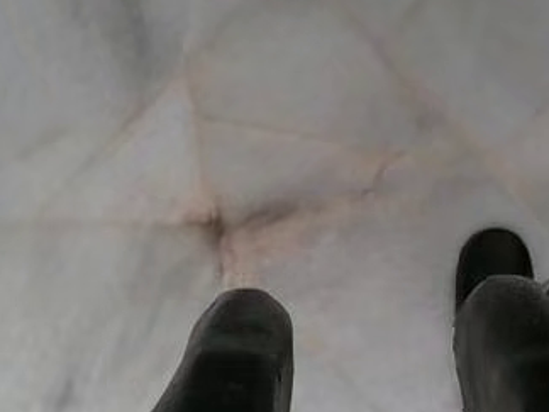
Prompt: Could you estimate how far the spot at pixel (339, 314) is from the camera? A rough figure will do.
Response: The spot at pixel (339, 314) sits about 25 in away.

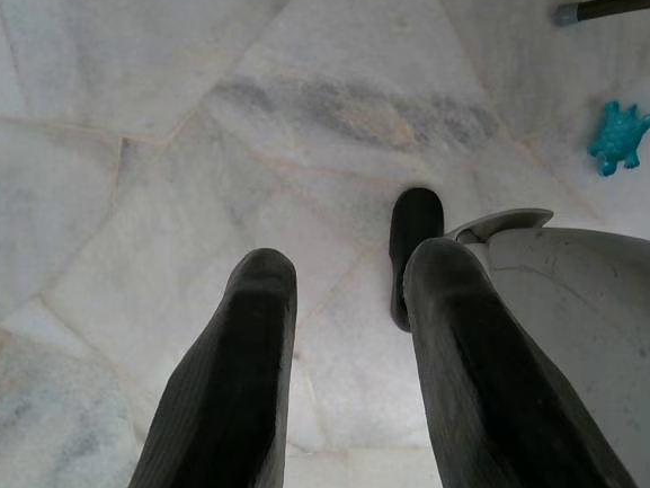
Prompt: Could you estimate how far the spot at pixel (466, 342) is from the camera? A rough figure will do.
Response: The spot at pixel (466, 342) sits about 3 in away.

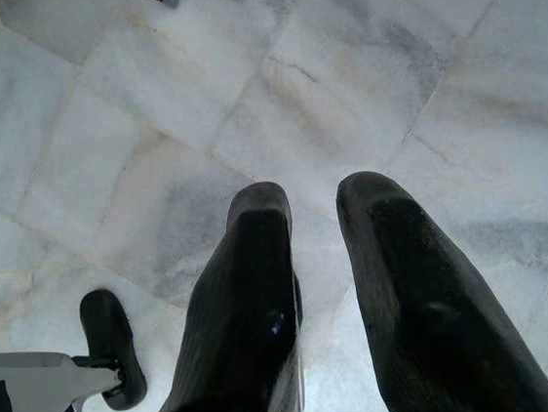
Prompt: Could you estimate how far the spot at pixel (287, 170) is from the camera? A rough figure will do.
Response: The spot at pixel (287, 170) sits about 26 in away.

